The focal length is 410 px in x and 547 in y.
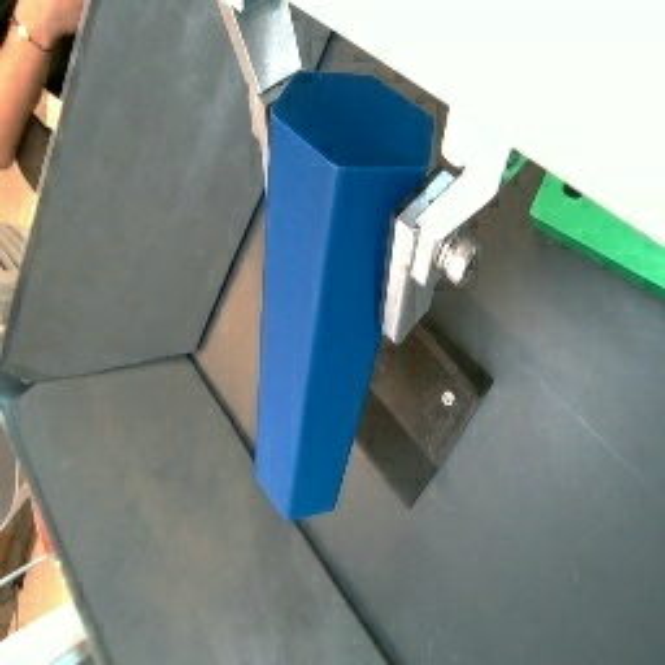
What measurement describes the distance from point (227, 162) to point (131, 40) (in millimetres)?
124

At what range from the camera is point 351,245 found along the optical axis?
125 mm

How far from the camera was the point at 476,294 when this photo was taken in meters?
0.354

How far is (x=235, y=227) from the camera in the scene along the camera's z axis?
1.551 feet

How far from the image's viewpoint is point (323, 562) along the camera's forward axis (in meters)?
0.440

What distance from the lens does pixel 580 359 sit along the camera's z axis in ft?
1.034

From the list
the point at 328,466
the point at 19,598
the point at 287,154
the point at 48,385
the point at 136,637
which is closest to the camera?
the point at 287,154

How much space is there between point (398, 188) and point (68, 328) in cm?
50.8

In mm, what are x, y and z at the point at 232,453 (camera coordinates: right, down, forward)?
(-109, 107, 479)

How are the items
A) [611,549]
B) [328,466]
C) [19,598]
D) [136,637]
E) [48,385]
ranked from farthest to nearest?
[19,598] > [48,385] > [136,637] > [611,549] > [328,466]

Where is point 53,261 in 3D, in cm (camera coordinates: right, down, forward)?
(-31.6, -6.2, 46.7)

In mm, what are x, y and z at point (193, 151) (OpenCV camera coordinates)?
(-143, -148, 440)

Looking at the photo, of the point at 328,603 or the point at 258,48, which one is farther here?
the point at 328,603

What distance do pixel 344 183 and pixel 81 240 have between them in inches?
17.85

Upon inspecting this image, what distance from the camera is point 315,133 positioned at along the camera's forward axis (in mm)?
119

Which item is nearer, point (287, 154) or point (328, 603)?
point (287, 154)

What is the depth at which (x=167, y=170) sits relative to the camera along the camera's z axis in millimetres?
444

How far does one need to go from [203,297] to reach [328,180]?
0.414 meters

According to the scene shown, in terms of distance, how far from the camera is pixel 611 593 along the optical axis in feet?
1.010

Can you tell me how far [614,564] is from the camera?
1.005 ft

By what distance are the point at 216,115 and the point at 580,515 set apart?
0.439 m

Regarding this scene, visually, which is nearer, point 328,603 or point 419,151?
point 419,151
